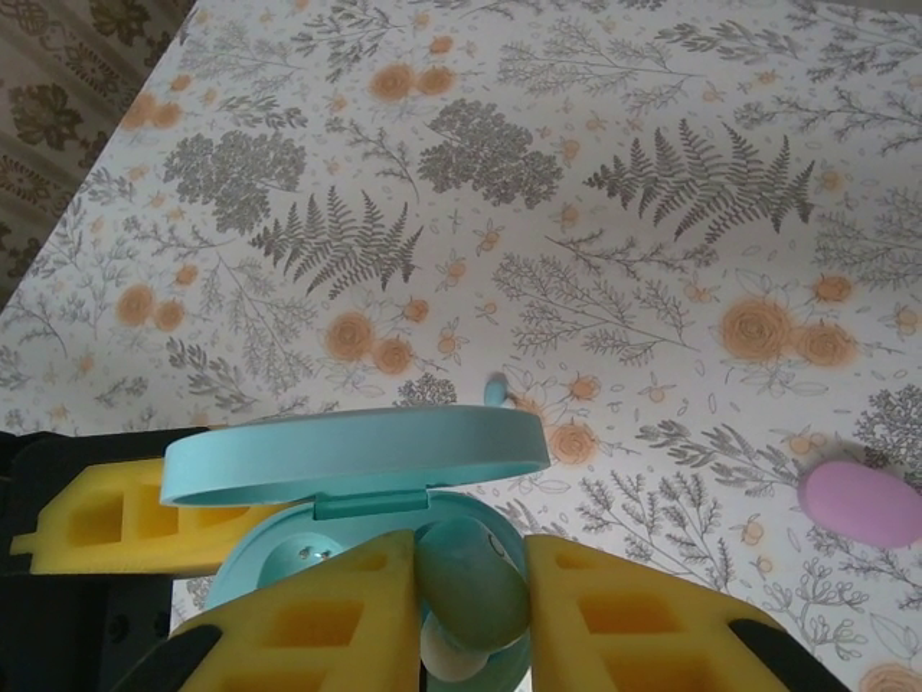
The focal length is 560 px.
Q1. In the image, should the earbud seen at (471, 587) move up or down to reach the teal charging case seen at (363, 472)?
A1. up

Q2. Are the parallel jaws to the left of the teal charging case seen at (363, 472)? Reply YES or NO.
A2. NO

